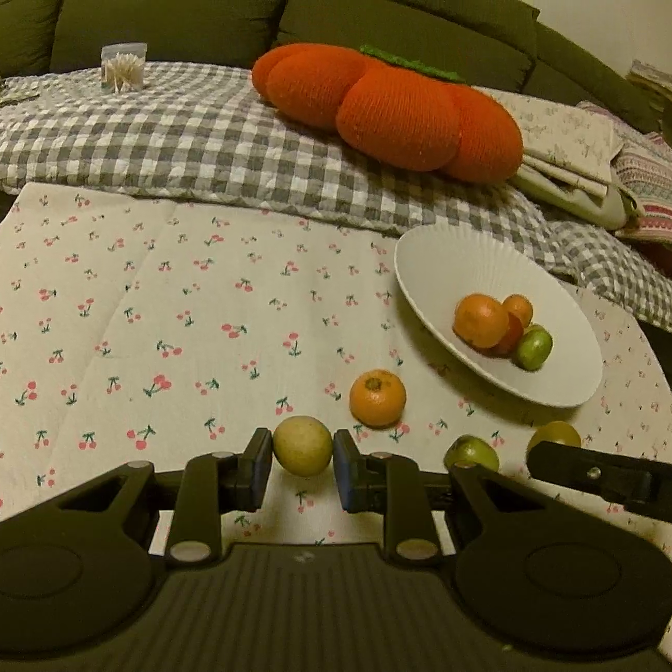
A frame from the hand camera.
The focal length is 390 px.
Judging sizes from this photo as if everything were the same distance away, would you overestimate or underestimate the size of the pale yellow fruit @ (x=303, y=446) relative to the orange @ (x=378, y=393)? Overestimate.
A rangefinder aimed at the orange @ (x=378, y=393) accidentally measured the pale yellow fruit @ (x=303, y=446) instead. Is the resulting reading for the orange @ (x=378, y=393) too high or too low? Too low.
